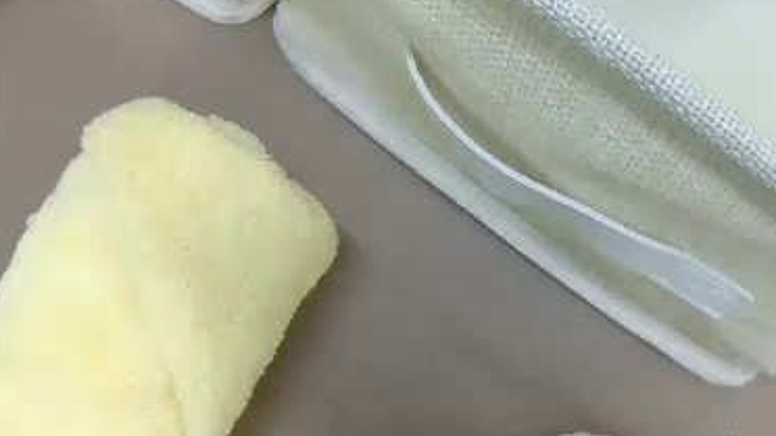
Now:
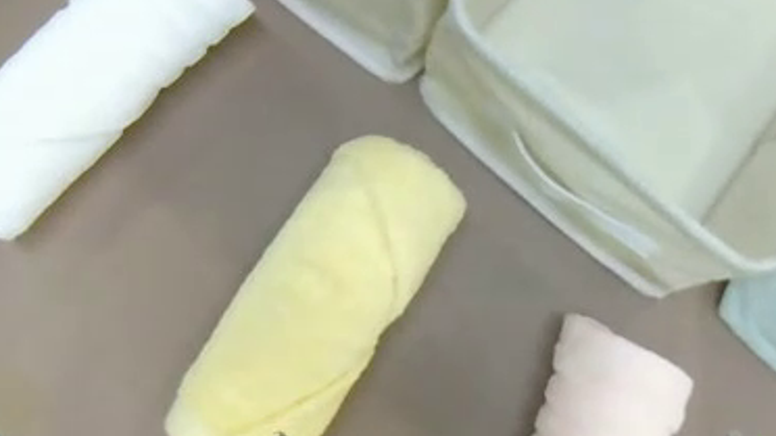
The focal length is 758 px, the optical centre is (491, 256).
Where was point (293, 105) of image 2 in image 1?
[69, 79]
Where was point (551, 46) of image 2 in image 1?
out of view
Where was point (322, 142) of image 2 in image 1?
hidden
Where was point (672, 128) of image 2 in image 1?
[737, 78]
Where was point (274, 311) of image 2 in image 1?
out of view
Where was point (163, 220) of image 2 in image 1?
out of view
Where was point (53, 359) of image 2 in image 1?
out of view
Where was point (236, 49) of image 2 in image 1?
out of view
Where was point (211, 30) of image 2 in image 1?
out of view
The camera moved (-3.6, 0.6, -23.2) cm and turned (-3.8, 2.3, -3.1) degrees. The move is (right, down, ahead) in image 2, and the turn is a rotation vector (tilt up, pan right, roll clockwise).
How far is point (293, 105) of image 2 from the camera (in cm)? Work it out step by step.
Match in image 1: (69, 79)
Lens distortion: too large to triangulate
Depth ≈ 46.9 cm
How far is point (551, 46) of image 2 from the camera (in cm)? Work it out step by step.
Match in image 1: out of view, so can't triangulate
Depth ≈ 50.1 cm
